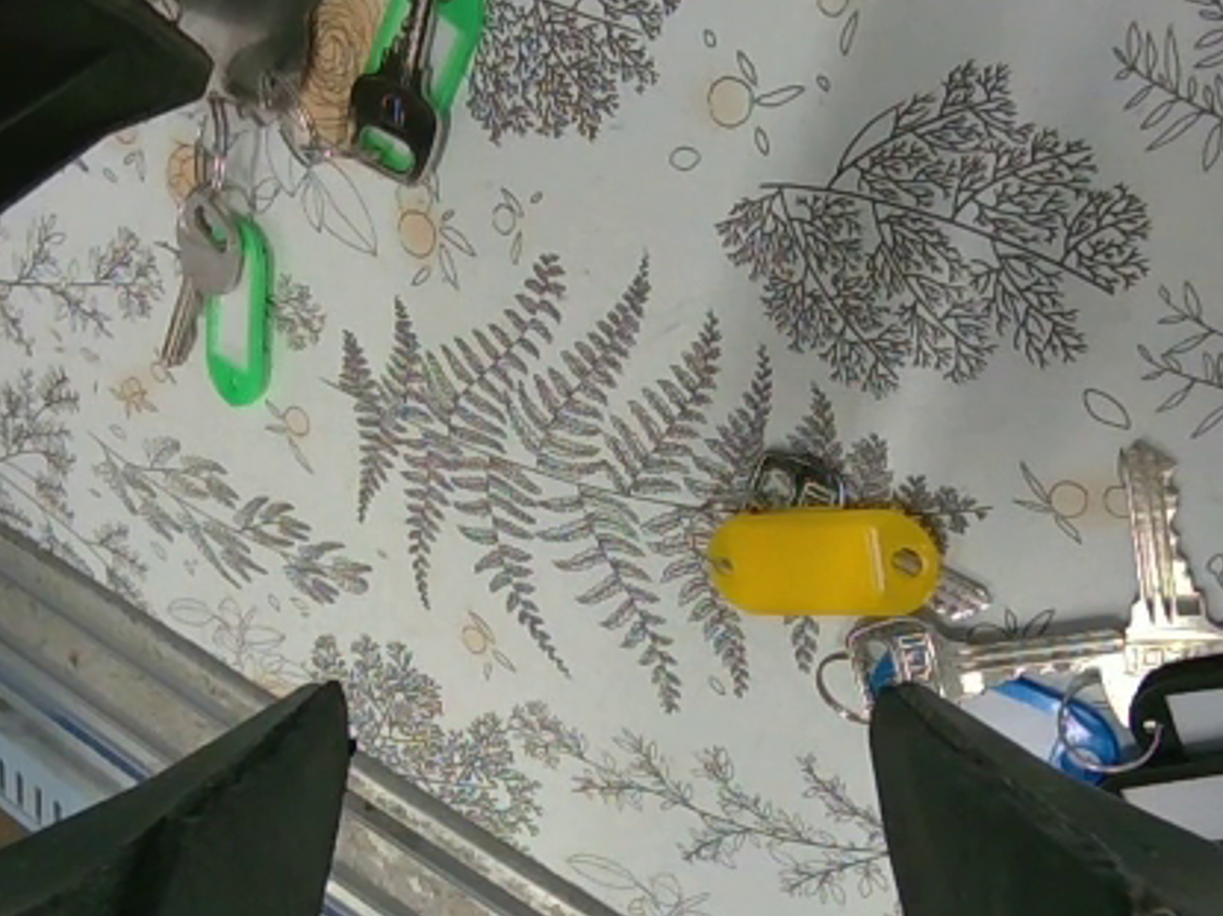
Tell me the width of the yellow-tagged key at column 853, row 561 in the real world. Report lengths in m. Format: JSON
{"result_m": 0.022}
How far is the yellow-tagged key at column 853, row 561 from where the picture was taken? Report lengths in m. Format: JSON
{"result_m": 0.225}
